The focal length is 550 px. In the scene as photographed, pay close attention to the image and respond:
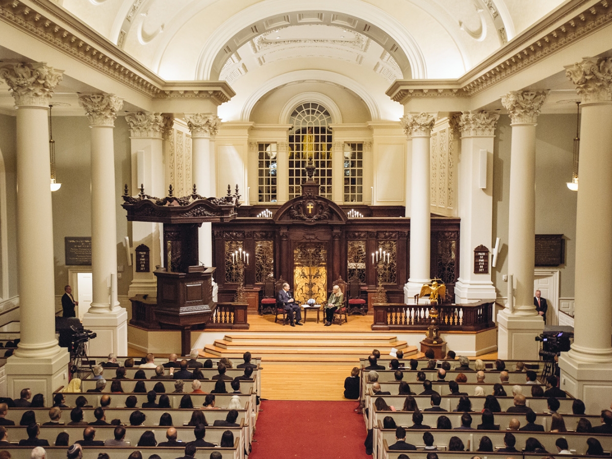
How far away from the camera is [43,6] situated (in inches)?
375

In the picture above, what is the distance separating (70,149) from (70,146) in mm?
119

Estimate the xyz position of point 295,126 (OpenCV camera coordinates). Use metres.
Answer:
(-0.55, -5.45, 29.15)

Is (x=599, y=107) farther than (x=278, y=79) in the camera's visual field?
No

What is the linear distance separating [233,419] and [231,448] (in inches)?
35.9

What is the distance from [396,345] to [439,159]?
26.2 feet

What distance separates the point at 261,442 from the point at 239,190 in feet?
59.7

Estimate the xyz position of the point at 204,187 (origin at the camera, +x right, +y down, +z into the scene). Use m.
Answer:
(-3.35, -1.39, 18.14)

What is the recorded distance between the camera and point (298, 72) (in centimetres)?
2637

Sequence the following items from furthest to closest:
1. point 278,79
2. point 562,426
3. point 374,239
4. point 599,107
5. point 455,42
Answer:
point 278,79 → point 374,239 → point 455,42 → point 599,107 → point 562,426

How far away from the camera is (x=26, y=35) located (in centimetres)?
960

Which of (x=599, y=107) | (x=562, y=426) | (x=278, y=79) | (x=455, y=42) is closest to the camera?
(x=562, y=426)

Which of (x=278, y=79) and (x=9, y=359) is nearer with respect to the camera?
(x=9, y=359)

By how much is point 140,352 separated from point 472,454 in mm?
11173

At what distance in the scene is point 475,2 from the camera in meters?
14.4

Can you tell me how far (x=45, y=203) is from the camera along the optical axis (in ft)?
33.8

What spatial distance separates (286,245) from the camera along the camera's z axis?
1934 centimetres

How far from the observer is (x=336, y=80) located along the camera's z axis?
26.6 meters

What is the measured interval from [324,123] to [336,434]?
20930 mm

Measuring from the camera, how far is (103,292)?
1371cm

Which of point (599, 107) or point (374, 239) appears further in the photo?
point (374, 239)

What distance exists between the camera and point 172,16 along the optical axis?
15.9 metres

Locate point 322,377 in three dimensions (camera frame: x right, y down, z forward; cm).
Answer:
(40, 370, 1383)
